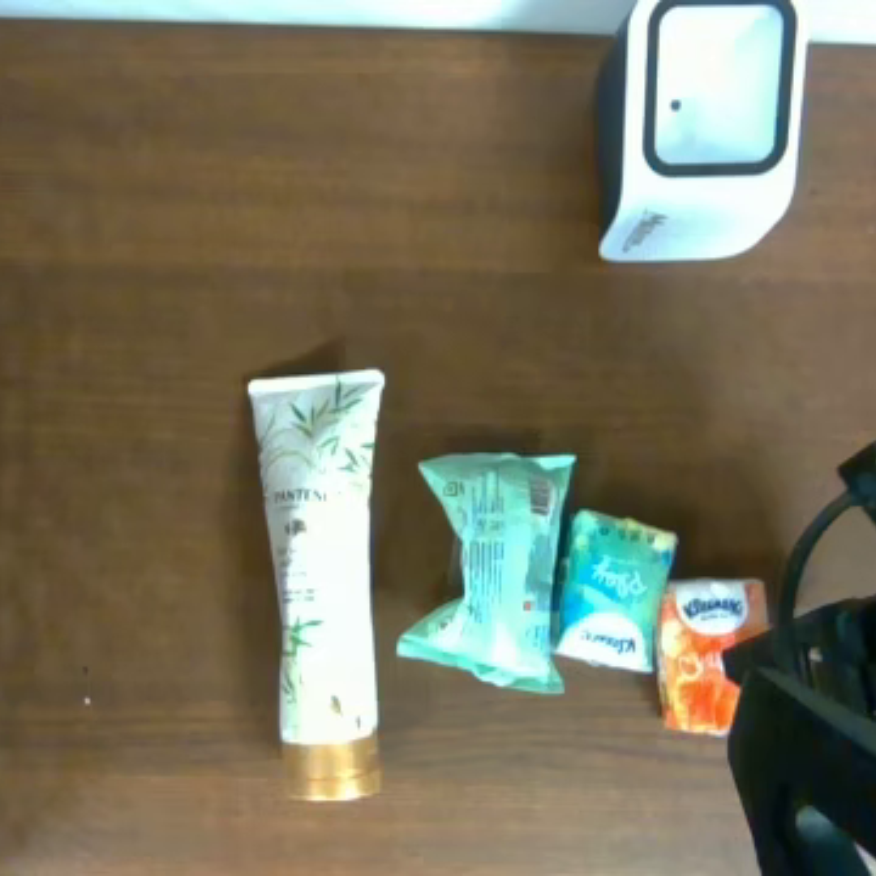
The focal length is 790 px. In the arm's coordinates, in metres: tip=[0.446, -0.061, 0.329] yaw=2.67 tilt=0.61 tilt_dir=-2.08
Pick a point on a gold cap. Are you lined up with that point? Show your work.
Gold cap: at (332, 770)
Going straight down, the gripper lands at: (331, 598)
Error right in the picture ≈ 0.001 m
Error up in the picture ≈ -0.081 m
Picture right, in the arm's axes = (cos(yaw), sin(yaw)) = (cos(2.67), sin(2.67)) = (-0.891, 0.454)
Picture up, in the arm's axes = (-sin(yaw), cos(yaw)) = (-0.454, -0.891)
Move = error right * picture right + error up * picture up = 0.001 * (-0.891, 0.454) + (-0.081) * (-0.454, -0.891) = (0.036, 0.073) m
Goal = tip + move = (0.446, -0.061) + (0.036, 0.073) = (0.482, 0.012) m
Distance to move = sqrt(0.036^2 + 0.073^2) = 0.081 m
Lined up (within 0.02 m)? 0.081 >= 0.02, so no
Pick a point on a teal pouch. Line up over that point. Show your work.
Teal pouch: at (500, 490)
Going straight down, the gripper lands at: (331, 598)
Error right in the picture ≈ 0.085 m
Error up in the picture ≈ 0.054 m
Picture right, in the arm's axes = (cos(yaw), sin(yaw)) = (cos(2.67), sin(2.67)) = (-0.891, 0.454)
Picture up, in the arm's axes = (-sin(yaw), cos(yaw)) = (-0.454, -0.891)
Move = error right * picture right + error up * picture up = 0.085 * (-0.891, 0.454) + 0.054 * (-0.454, -0.891) = (-0.100, -0.010) m
Goal = tip + move = (0.446, -0.061) + (-0.100, -0.010) = (0.346, -0.071) m
Distance to move = sqrt((-0.100)^2 + (-0.010)^2) = 0.100 m
Lined up to begin with (within 0.02 m)? 0.100 >= 0.02, so no
